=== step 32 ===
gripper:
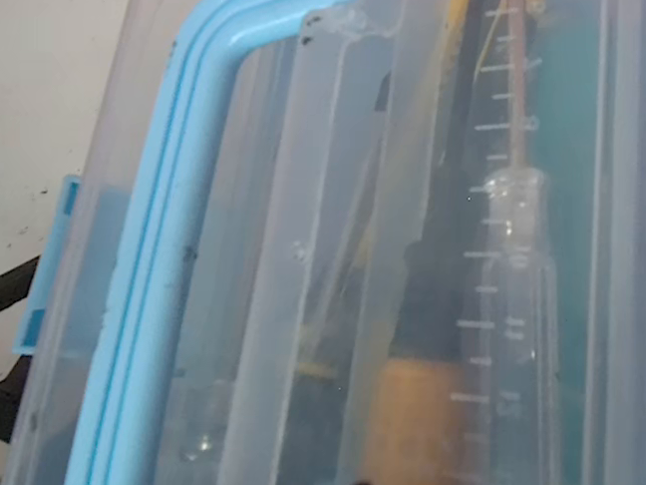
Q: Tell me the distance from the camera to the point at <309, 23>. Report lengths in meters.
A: 0.131
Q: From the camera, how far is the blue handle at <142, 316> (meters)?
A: 0.152
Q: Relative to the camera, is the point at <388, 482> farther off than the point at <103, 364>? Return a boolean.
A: false
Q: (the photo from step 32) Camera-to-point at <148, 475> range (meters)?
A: 0.146
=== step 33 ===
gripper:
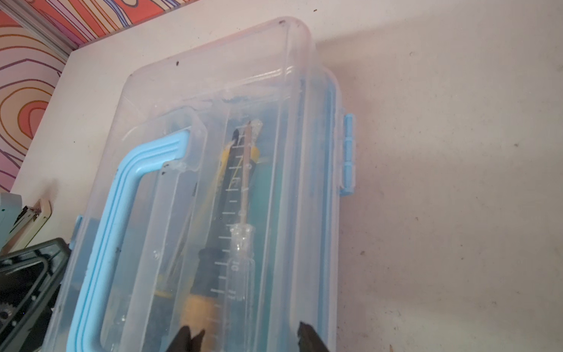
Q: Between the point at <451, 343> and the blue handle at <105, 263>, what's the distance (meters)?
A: 0.213
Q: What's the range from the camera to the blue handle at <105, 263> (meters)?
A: 0.125
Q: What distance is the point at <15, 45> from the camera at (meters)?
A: 0.503
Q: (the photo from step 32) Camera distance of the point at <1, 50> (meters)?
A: 0.506
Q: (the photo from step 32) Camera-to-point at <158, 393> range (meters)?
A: 0.149
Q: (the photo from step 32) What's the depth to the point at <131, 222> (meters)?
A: 0.156
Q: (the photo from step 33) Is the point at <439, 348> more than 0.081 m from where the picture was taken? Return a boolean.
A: true
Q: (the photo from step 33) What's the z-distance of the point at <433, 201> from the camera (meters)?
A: 0.204
